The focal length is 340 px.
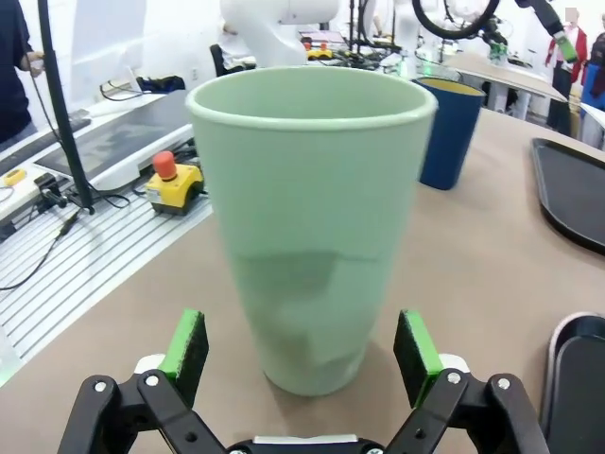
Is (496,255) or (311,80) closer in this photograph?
(311,80)

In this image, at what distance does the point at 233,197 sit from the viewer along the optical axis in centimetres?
10.1

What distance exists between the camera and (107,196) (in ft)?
2.086

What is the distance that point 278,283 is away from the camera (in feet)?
0.389

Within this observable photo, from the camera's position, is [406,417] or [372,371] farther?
[372,371]

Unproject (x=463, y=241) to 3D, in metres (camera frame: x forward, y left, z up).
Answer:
(0.298, -0.151, -0.006)

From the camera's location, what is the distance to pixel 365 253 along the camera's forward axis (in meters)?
0.112

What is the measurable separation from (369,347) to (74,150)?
0.513 metres

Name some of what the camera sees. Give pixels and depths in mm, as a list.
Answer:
- mug [454, 128]: 322 mm
- tumbler [312, 218]: 97 mm

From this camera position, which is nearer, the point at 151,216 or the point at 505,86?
the point at 151,216

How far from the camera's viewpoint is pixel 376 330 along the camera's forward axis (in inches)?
8.79

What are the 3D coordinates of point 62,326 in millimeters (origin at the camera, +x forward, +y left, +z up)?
(373, 328, -125)

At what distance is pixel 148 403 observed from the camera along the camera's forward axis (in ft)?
0.259

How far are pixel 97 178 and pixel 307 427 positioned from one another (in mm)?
617

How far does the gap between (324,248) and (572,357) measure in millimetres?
225

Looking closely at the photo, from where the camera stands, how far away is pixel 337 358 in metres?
0.156

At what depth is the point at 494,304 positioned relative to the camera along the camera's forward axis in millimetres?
236

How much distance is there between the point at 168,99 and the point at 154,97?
81 millimetres
